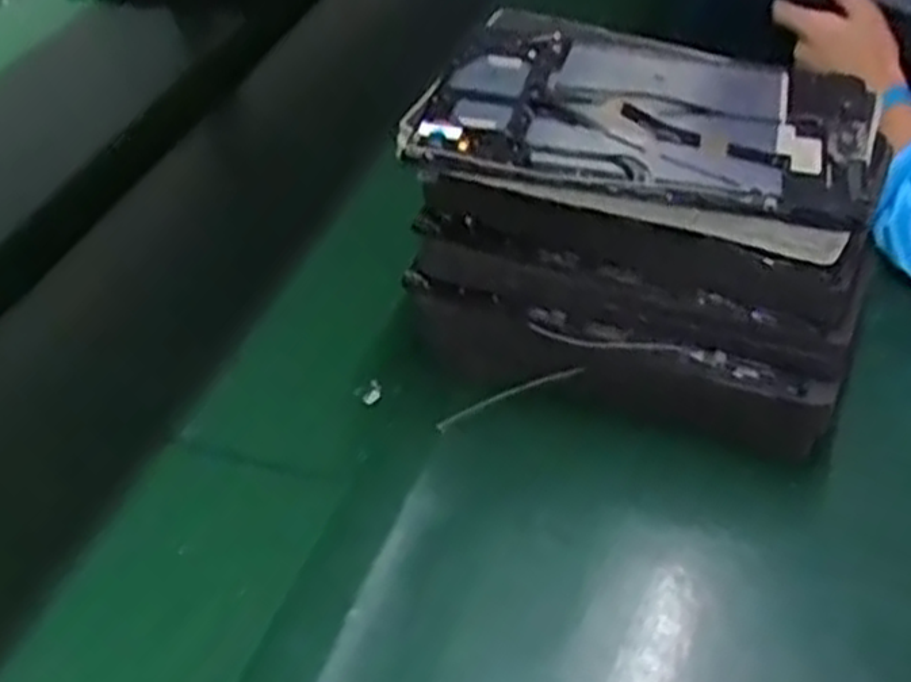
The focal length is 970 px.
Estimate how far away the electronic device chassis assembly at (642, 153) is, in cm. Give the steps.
Edges: (436, 78), (880, 188)
Physical size ≈ 25.8 cm
Size in pixels = √((880 − 436)² + (188 − 78)²) = 457 px
Distance = focal length × physical size / size in pixels = 970 × 25.8 / 457 = 54.8 cm
